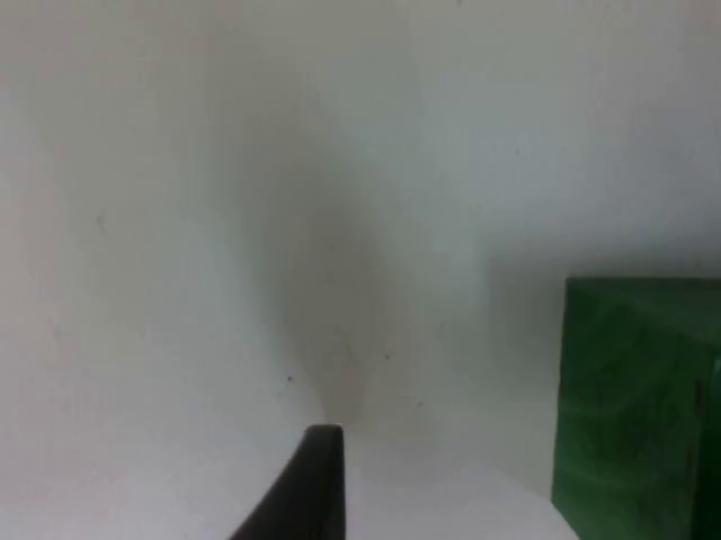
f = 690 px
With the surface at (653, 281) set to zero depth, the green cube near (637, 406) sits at -27 millimetres.
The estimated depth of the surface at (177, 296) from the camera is 134 millimetres.
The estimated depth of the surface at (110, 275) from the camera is 132 millimetres.
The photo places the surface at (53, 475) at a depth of 138 millimetres.
